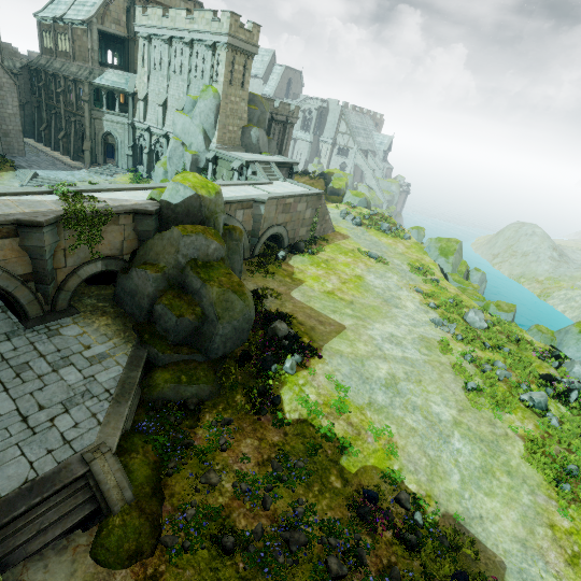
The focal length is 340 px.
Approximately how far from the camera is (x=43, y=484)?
9797 mm

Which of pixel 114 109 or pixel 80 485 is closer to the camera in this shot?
pixel 80 485

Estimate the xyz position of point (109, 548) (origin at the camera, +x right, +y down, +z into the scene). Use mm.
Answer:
(-5167, 7331, 9705)

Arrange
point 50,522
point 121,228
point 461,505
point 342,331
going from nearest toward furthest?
1. point 50,522
2. point 461,505
3. point 121,228
4. point 342,331

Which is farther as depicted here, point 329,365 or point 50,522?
point 329,365

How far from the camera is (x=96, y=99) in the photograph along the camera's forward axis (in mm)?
42638

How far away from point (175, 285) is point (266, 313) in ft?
17.5

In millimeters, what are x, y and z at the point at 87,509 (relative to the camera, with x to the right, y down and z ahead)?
(-6106, 6581, 10219)

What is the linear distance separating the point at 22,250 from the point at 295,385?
42.9 feet

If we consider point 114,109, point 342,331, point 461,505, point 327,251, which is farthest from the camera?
point 114,109

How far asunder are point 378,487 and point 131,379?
10.6m

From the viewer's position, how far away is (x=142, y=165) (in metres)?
41.8

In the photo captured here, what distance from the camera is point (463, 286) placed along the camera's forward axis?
111ft

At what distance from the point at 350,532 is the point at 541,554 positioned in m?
7.06

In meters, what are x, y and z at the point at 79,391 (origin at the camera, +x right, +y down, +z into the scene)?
(-8.06, 3.82, 12.88)

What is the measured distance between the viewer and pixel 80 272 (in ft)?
53.5

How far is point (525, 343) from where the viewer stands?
913 inches

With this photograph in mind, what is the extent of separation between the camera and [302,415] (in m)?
15.0

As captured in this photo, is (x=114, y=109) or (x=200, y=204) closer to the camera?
(x=200, y=204)

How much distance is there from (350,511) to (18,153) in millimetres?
49121

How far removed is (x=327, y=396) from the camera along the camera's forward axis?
629 inches

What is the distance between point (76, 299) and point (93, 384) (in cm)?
655

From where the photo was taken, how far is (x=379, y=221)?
43.4 meters
